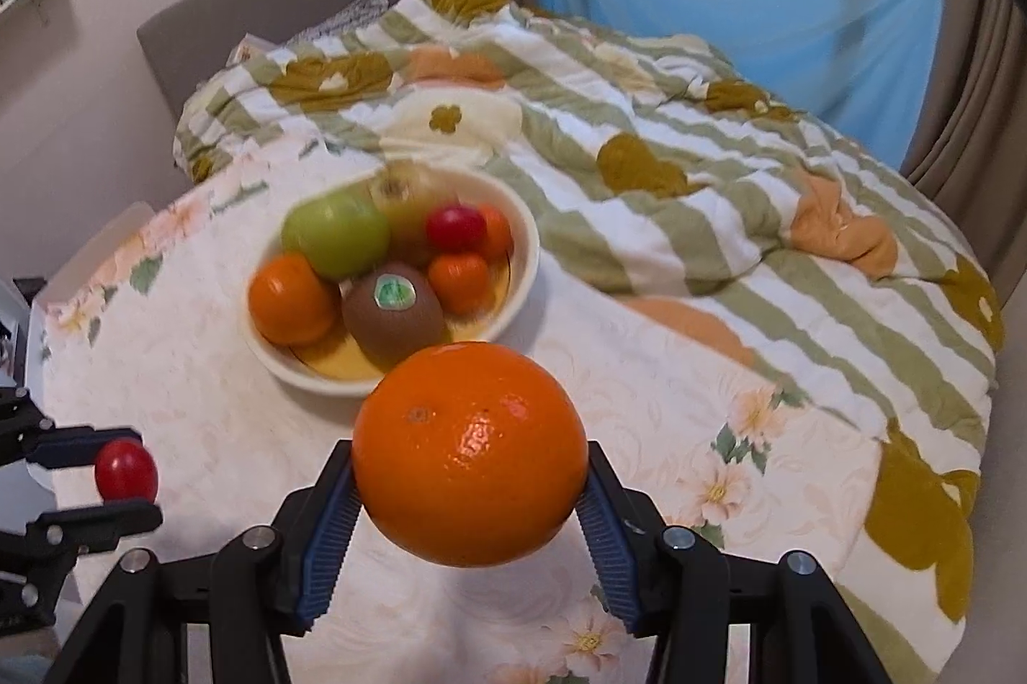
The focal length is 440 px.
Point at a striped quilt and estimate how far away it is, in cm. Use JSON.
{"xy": [670, 184], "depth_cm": 55.7}
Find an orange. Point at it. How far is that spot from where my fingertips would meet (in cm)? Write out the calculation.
Where the fingertips would meet: pixel (469, 462), depth ~ 12.9 cm
Orange: pixel (470, 447), depth ~ 8.7 cm
Ahead = object depth - fingertip depth = 8.7 - 12.9 = -4.2 cm
Right of the fingertips ~ 0.0 cm
Down from the fingertips ~ -1.5 cm
Distance = sqrt(ahead**2 + right**2 + down**2) = sqrt((-4.2)**2 + 0.0**2 + (-1.5)**2) = 4.5 cm
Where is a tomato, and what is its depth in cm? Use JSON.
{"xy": [126, 470], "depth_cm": 13.0}
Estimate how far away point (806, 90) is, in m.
0.81
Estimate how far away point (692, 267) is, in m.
0.47
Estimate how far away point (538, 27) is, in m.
0.83
